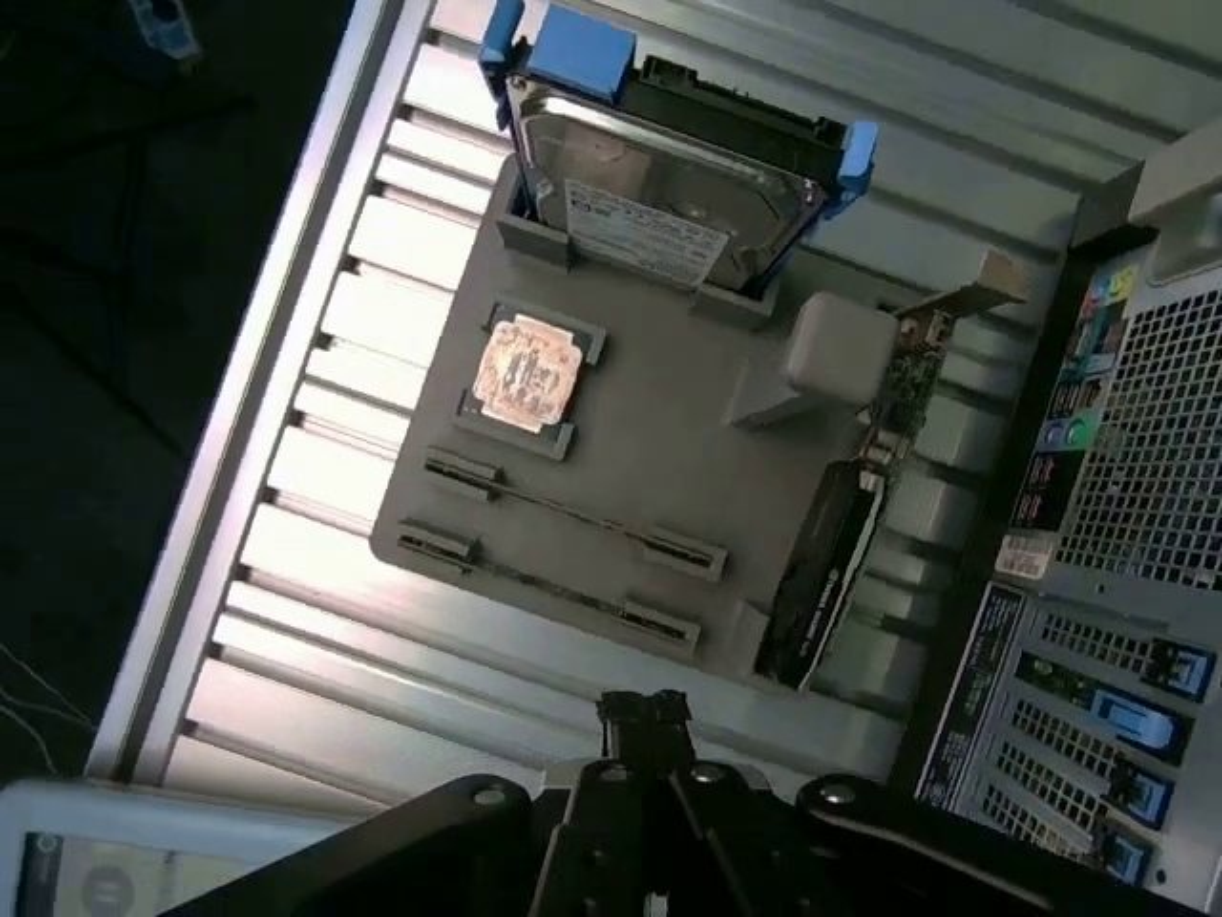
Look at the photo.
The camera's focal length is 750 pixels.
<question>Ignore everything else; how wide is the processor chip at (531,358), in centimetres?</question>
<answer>Around 4.4 centimetres.</answer>
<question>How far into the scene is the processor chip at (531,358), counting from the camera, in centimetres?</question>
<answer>Around 34.4 centimetres.</answer>
